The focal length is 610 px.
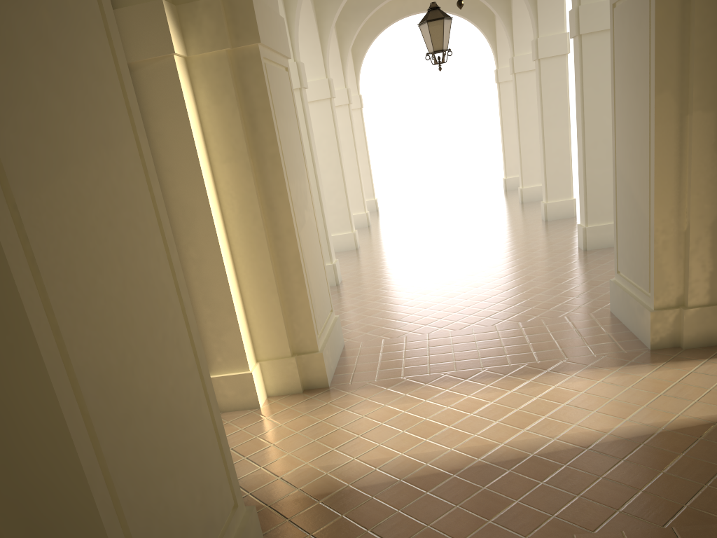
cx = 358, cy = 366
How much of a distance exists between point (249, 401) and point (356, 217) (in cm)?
1329

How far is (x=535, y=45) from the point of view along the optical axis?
44.4 ft

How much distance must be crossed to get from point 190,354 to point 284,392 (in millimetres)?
3558

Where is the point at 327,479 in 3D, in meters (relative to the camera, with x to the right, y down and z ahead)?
(-0.26, 0.94, 5.10)

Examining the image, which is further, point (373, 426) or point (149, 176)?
point (373, 426)

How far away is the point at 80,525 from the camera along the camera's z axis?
2.47m

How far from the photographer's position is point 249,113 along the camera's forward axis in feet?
20.0

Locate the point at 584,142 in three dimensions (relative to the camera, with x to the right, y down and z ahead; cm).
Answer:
(393, -390, 1068)

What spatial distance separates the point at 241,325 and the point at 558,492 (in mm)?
3699

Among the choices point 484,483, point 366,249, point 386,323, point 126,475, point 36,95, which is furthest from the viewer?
point 366,249

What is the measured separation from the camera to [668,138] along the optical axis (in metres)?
5.81

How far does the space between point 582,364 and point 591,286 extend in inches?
121

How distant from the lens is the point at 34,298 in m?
2.21

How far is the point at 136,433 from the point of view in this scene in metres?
2.79

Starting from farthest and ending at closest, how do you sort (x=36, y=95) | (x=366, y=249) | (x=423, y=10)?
(x=423, y=10) > (x=366, y=249) > (x=36, y=95)

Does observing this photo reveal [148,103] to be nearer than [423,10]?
Yes

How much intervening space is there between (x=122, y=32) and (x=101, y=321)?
4170 millimetres

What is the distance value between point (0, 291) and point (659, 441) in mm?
4570

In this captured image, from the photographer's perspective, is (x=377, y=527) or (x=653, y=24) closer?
(x=377, y=527)

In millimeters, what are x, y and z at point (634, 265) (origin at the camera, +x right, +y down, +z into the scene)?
(3095, -1134, 6889)

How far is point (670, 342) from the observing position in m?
6.46

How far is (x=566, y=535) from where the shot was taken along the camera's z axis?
155 inches

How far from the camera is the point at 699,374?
5.79m
